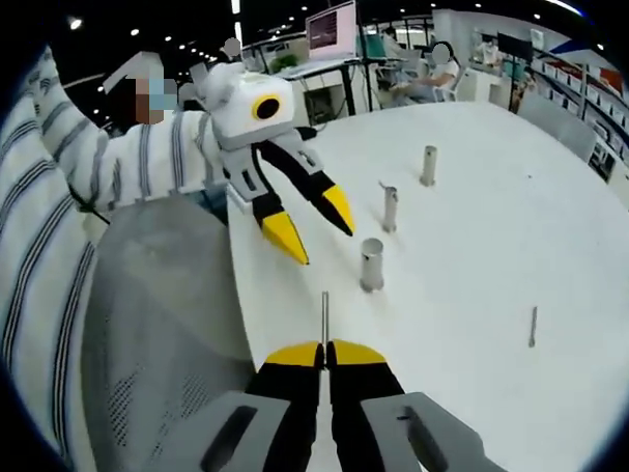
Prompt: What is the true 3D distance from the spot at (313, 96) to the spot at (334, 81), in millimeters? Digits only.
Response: 408

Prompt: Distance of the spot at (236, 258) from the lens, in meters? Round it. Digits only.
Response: 0.29

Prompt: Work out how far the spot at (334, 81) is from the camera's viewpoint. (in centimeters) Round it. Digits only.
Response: 164

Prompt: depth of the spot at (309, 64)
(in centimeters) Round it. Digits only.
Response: 65

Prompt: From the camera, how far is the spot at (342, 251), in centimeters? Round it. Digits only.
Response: 26

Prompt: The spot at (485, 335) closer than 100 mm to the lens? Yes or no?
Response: no

